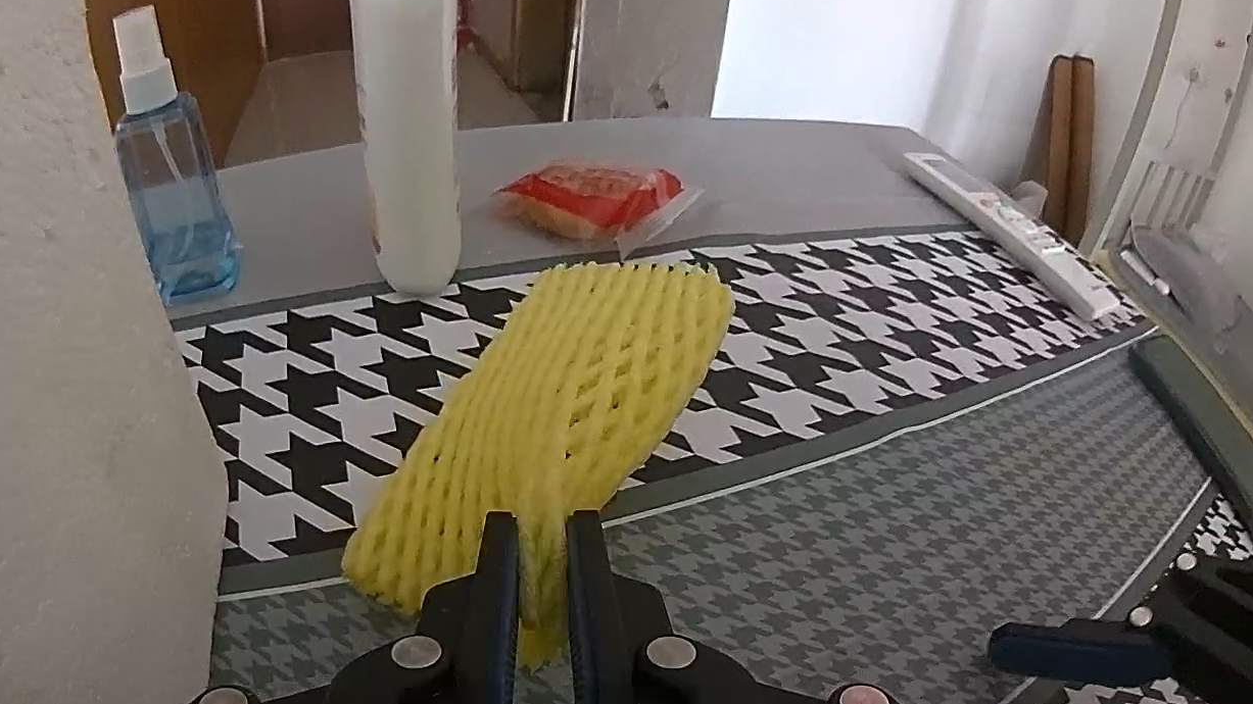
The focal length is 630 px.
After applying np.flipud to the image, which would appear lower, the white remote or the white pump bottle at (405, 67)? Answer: the white pump bottle
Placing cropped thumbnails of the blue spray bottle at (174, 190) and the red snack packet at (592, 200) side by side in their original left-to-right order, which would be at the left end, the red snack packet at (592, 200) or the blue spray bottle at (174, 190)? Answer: the blue spray bottle
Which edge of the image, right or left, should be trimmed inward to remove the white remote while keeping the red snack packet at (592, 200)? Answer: right
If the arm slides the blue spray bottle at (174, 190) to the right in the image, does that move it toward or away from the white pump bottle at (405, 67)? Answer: toward
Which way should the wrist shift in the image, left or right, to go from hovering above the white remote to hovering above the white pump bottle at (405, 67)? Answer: left
